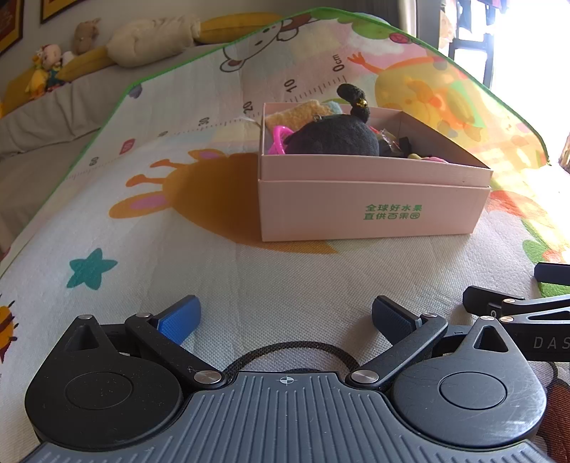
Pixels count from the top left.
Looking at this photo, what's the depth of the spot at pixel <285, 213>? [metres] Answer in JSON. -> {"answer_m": 0.182}
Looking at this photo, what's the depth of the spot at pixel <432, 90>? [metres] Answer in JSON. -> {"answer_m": 0.375}
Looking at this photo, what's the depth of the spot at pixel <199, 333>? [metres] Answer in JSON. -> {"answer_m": 0.137}
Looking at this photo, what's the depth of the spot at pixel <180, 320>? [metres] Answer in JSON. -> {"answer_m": 0.109}
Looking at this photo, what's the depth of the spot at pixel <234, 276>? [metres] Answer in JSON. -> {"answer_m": 0.173}
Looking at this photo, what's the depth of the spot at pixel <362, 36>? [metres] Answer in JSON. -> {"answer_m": 0.411}
